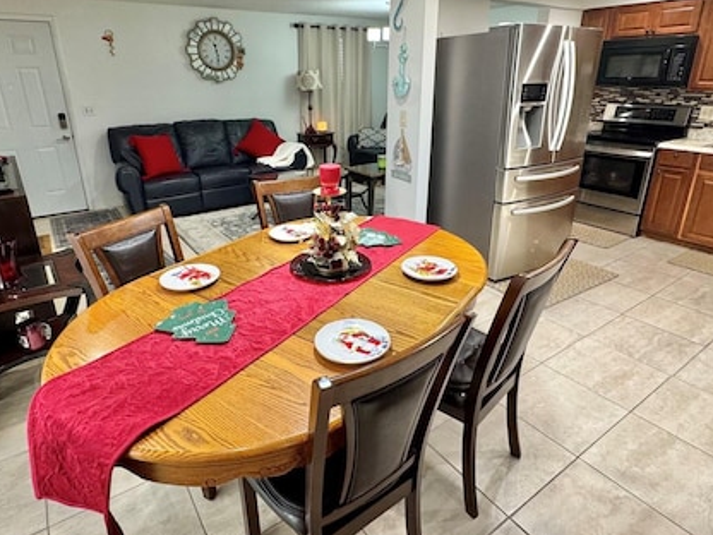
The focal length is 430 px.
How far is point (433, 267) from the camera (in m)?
1.58
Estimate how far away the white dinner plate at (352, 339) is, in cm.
115.1
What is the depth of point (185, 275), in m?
1.54
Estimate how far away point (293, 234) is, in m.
1.99
